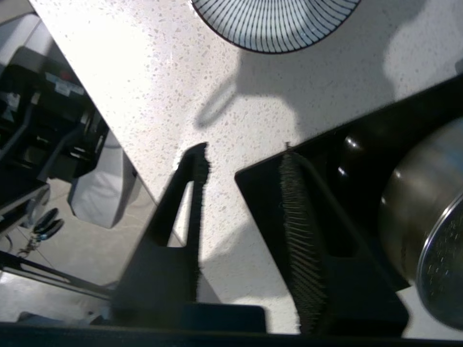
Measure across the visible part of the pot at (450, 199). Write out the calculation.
Physical size ≈ 24.0 cm
Endpoints: (450, 123), (450, 325)
Size in pixels = 325 - 123 = 202 px
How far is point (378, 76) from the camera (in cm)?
35.1
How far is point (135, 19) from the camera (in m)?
0.308
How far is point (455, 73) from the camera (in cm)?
35.6
